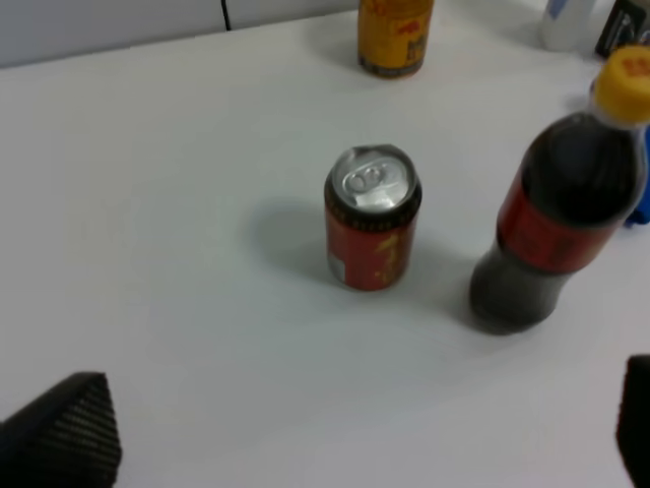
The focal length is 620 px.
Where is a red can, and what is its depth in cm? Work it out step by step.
Position in the image: (372, 219)
Opposite edges: (326, 217), (415, 217)
Span in pixels = 415 - 326 = 89 px
Actual span ≈ 5.7 cm
Distance from the camera = focal length × actual span / span in pixels = 620 × 5.7 / 89 = 39.7 cm
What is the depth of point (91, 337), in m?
0.456
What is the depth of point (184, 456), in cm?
40.9
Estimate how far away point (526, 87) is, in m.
0.560
